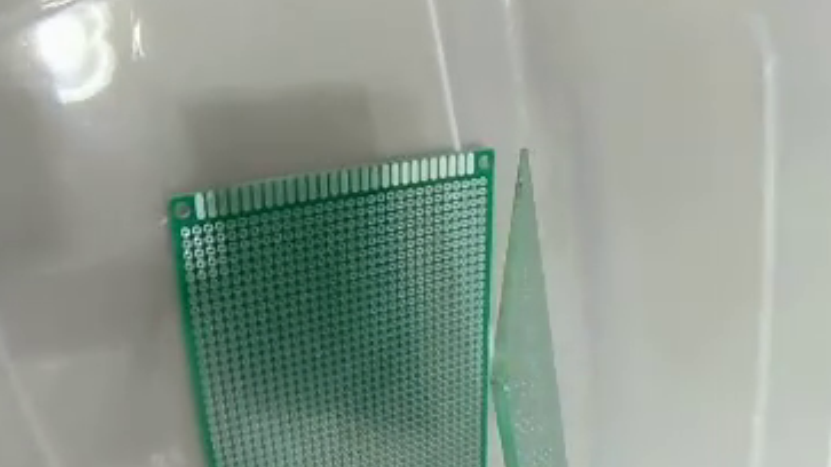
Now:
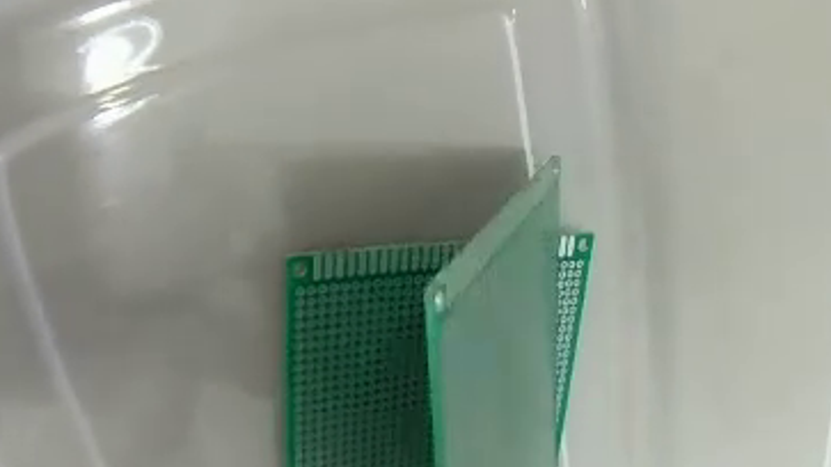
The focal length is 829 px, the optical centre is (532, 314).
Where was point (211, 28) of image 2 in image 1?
out of view
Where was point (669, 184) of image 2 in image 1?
[594, 100]
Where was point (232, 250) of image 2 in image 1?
[144, 159]
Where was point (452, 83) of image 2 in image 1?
out of view
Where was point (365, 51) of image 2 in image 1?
out of view
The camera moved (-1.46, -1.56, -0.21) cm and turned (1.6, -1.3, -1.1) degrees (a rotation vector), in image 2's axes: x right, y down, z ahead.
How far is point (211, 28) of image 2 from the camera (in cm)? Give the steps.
Match in image 1: out of view, so can't triangulate
Depth ≈ 14.0 cm
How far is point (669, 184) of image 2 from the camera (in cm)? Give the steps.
Match in image 1: (594, 100)
Lens distortion: small
With the camera's turn undone = (594, 100) rotated by (-1.6, 1.3, 1.1) degrees = (616, 126)
Disparity in y = 126 - 184 = -58 px
Pixels from centre = 126 - 314 = -188 px
Depth = (focal length · move down - pixels from centre · move ahead) / disparity = (829 · (-1.56) - (-188) · (-0.21)) / (-58) = (-1293.24 - 39.48) / (-58) = -1332.72 / (-58) = 23.0 cm
